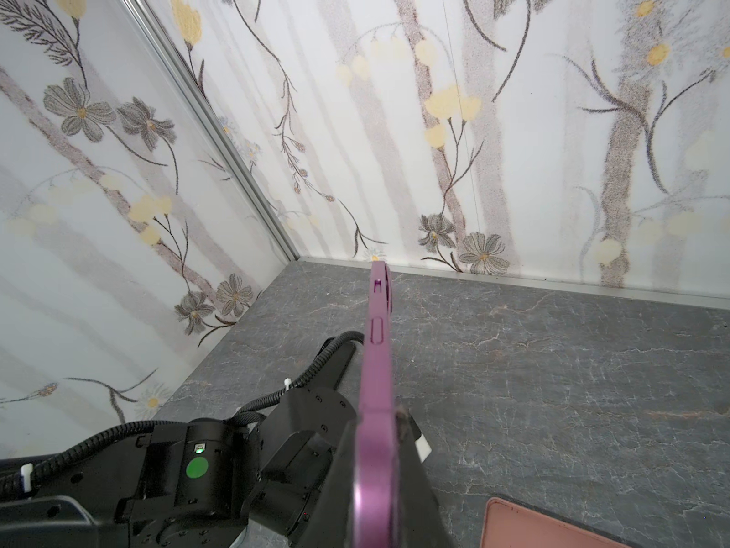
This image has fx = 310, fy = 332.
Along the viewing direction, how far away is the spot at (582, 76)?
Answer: ~377mm
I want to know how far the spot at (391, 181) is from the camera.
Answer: ~636mm
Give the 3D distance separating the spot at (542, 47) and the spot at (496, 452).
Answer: ~494mm
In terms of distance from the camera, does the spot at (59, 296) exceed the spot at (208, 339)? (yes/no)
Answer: no
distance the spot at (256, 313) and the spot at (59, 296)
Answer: ~372mm
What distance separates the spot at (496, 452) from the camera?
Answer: ~408mm
